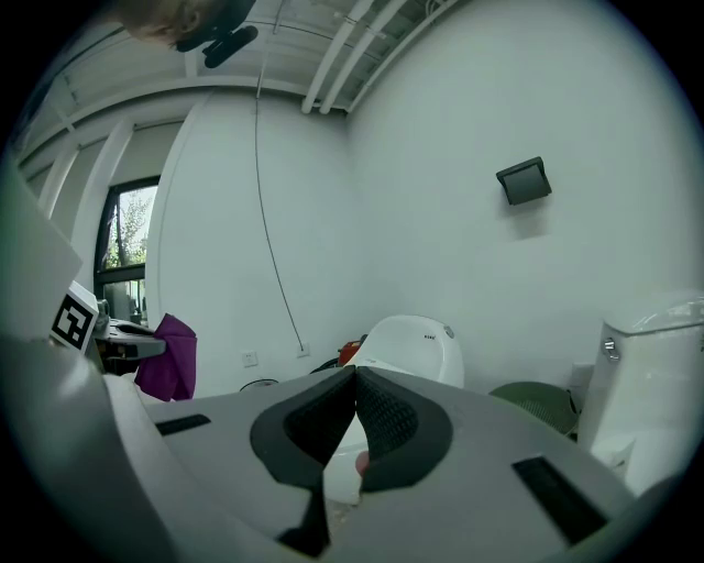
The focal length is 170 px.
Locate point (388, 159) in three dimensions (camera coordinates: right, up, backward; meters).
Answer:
(0.246, 0.884, -1.027)

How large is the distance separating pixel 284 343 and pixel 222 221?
897 millimetres

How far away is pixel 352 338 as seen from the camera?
4.058 ft

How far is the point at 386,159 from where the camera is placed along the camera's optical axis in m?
1.05

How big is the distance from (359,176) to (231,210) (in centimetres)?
106.7

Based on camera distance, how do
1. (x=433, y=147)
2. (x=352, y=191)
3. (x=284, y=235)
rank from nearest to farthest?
(x=433, y=147) < (x=284, y=235) < (x=352, y=191)

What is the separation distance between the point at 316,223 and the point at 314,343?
864 millimetres

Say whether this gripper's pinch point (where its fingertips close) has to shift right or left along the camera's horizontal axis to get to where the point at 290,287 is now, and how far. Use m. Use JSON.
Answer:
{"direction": "left", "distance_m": 0.412}

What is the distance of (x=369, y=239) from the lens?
1316 mm

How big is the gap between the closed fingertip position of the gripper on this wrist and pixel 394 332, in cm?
61.2

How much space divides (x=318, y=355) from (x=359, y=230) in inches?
40.53

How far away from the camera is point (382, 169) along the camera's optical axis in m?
1.10

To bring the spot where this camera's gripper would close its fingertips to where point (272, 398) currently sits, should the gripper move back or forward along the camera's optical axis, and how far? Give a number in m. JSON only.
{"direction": "back", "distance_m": 0.043}

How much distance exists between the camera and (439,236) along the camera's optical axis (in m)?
0.80

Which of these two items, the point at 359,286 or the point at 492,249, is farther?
the point at 359,286

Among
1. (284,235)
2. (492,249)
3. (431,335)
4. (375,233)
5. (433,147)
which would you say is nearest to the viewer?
(431,335)

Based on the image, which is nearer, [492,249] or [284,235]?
[492,249]

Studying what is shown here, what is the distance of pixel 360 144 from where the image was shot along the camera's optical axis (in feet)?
4.19

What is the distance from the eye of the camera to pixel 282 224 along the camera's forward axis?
1064mm

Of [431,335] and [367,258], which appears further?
[367,258]

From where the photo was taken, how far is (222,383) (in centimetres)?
78.5

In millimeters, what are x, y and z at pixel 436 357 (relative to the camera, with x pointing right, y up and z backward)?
(262, -242, -479)

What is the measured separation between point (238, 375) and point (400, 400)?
1.20 m

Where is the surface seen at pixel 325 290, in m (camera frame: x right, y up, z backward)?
(-0.209, -0.057, -1.165)

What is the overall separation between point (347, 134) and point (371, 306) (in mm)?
1794

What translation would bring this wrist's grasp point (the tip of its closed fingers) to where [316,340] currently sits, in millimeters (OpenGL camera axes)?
(-258, -345, -996)

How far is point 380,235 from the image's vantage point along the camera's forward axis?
1.20 metres
